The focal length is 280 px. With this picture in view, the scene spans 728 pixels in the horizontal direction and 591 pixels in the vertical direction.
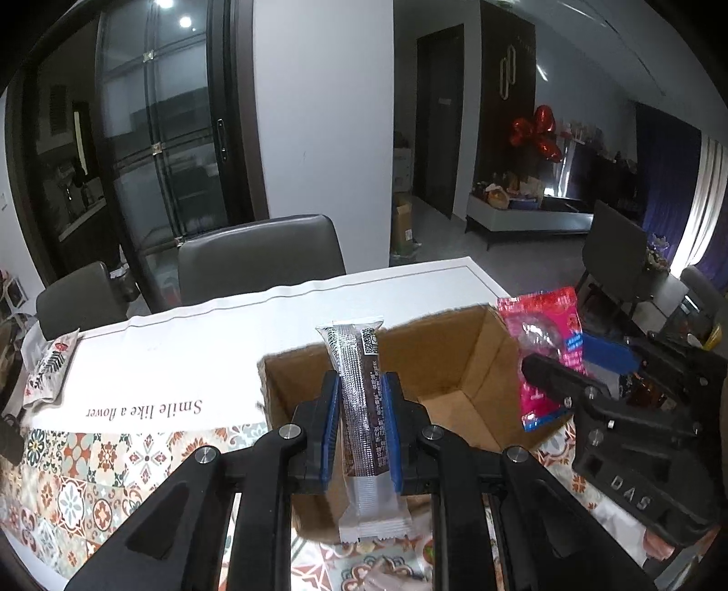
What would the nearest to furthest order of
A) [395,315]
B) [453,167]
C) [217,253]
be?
[395,315], [217,253], [453,167]

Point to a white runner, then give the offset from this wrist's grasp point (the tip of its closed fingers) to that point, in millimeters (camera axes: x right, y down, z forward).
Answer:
(182, 355), offset (-314, 46, 286)

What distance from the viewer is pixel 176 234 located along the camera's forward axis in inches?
47.06

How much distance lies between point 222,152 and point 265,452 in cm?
134.2

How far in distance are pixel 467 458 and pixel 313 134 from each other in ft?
4.118

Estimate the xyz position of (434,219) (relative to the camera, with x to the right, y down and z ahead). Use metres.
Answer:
(0.750, -0.918, 2.699)

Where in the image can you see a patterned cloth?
[91,468]

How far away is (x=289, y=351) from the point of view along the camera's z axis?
8.86 inches

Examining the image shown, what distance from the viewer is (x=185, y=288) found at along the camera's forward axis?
53.6 centimetres

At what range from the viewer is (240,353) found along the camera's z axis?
42.5cm

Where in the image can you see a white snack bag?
(46, 368)

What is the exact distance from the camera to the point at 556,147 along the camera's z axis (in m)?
1.721

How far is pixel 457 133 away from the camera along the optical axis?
2176 mm

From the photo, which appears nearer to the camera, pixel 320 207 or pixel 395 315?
pixel 395 315

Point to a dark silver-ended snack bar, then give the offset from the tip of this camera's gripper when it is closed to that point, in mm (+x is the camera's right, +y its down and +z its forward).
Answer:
(362, 409), offset (1, 10, -11)

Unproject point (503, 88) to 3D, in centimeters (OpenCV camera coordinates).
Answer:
(118.8, -183.9, 154.6)

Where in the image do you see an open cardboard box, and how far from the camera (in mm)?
[455,364], 320 mm

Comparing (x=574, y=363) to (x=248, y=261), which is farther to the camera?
(x=248, y=261)

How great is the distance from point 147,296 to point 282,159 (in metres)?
1.105

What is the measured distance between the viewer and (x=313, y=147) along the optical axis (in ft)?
3.458

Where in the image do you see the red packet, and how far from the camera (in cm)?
(546, 346), 13.0 cm

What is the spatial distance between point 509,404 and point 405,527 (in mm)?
221

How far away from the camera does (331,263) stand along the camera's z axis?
1.984 feet
